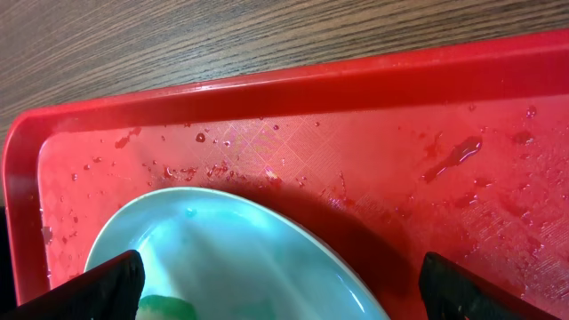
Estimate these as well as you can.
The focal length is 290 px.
- Before approaching the green sponge at pixel (166,307), how far must I move horizontally and vertically to be lined up?
- 5.9 cm to the left, 6.0 cm down.
- Side offset from my fingertips to the red tray at pixel (339,134)?
- 2.2 cm to the right.
- Is moving up or moving down in the wrist cam view what aims the gripper at the red tray at pixel (339,134)?
- Up.
- In the direction the gripper is pointing, how far off is the green sponge at pixel (166,307)?
- About 3.0 cm.
